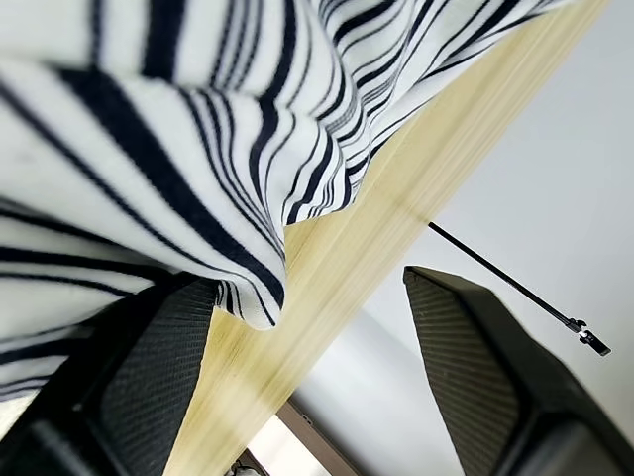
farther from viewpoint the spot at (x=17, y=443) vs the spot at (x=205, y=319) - the spot at (x=205, y=319)
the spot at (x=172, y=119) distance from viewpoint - 0.050 m
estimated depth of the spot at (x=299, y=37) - 0.062 m
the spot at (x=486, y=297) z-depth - 0.069 m
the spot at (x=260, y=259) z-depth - 0.091 m
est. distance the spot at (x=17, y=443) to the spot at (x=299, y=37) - 0.087 m
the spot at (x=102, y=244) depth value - 0.058 m
